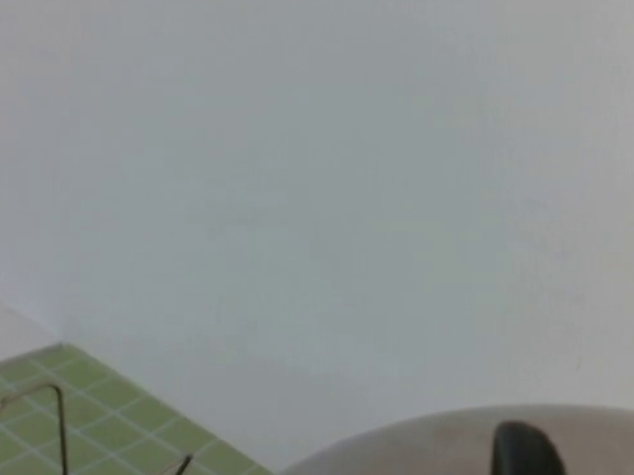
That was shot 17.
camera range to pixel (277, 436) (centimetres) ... 59.0
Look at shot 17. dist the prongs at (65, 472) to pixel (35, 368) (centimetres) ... 14.0
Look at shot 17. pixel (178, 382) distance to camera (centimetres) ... 64.1
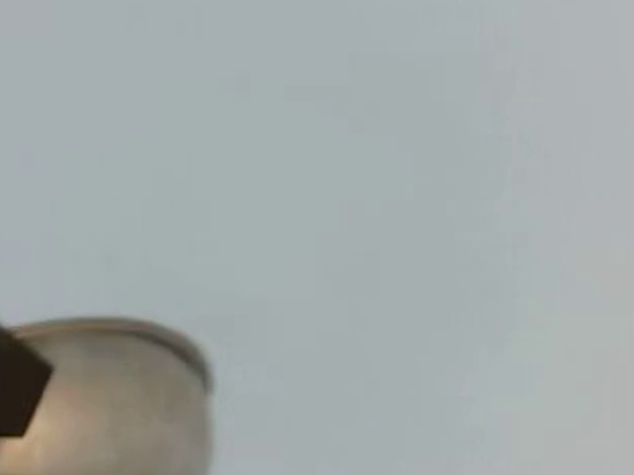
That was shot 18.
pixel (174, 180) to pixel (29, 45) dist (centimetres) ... 10.9
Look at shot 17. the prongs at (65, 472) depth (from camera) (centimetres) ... 56.5
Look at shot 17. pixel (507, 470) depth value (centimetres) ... 9.9
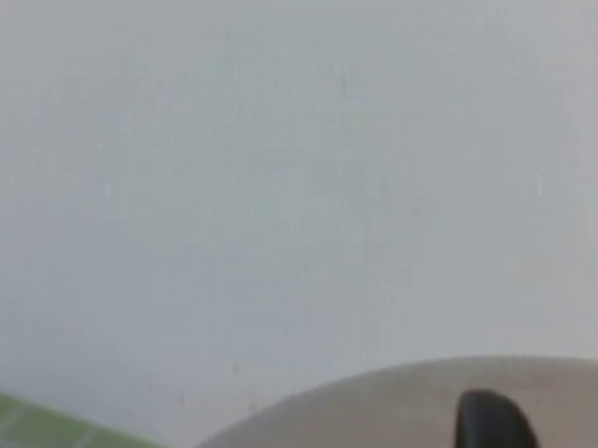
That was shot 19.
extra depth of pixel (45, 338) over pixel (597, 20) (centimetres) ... 16.2
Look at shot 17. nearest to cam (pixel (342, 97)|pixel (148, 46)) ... pixel (342, 97)
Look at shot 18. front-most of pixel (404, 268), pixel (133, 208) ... pixel (404, 268)
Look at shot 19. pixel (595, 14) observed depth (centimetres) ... 29.3
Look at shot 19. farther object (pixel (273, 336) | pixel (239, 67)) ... pixel (273, 336)
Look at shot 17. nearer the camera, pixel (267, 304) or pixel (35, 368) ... pixel (267, 304)
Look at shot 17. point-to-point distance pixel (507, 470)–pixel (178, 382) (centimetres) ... 56.6
